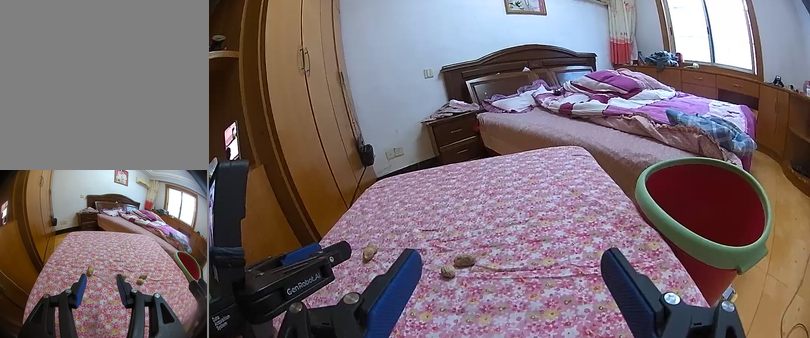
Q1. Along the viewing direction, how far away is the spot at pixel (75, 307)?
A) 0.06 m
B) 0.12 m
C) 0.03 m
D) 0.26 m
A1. A) 0.06 m

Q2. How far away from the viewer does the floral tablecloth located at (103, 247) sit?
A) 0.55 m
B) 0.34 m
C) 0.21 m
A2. B) 0.34 m

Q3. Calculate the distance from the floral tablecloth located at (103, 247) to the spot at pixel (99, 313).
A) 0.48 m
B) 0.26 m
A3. B) 0.26 m

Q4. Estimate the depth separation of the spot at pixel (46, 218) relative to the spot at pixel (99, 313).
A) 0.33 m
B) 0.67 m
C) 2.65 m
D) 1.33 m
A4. B) 0.67 m

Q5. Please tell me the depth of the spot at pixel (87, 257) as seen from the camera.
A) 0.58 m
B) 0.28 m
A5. B) 0.28 m

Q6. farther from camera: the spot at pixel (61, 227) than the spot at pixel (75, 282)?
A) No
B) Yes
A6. B) Yes

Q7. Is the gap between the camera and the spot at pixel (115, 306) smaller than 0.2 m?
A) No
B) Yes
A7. B) Yes

